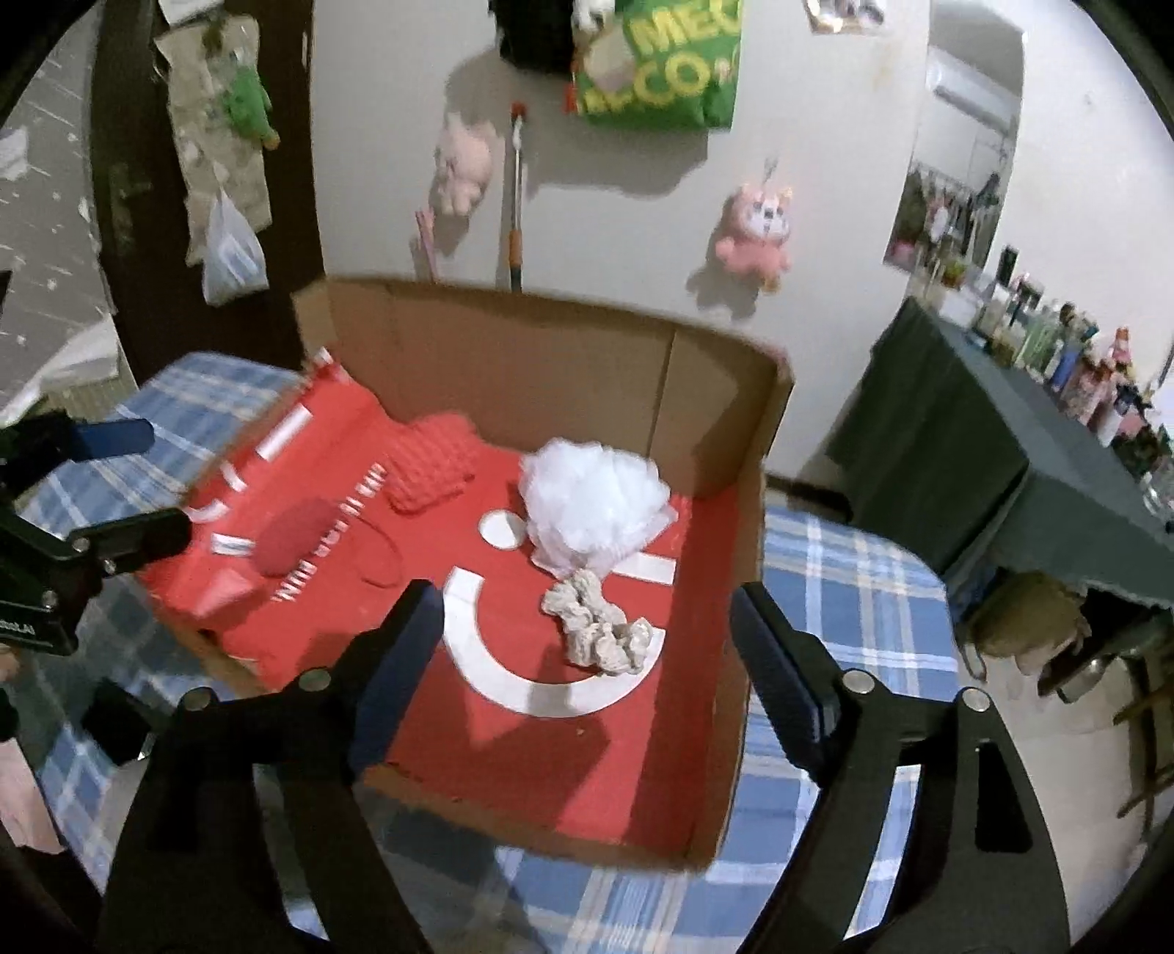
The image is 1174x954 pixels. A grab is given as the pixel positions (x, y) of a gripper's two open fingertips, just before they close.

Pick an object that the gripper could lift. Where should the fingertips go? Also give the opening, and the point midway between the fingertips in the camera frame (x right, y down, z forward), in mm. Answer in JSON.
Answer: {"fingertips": [[383, 471], [489, 464]], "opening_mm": 80, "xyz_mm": [-107, 0, 317]}

